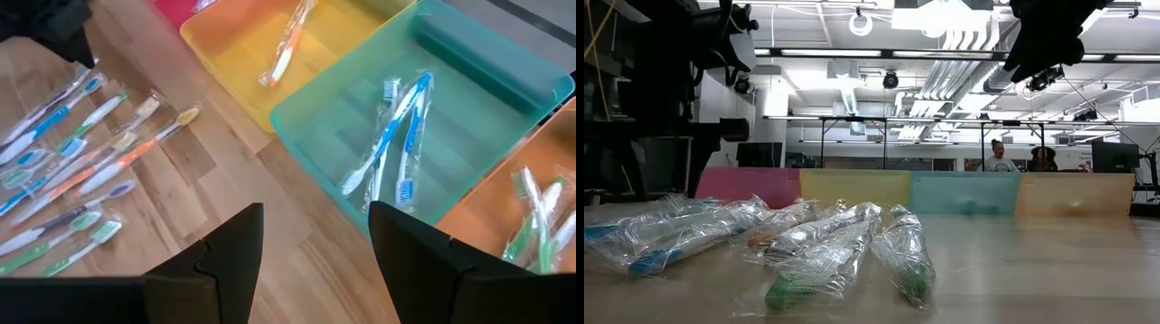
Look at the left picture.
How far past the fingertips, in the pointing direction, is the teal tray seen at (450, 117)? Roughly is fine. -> 251 mm
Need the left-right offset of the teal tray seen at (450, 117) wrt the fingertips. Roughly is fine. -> Right by 178 mm
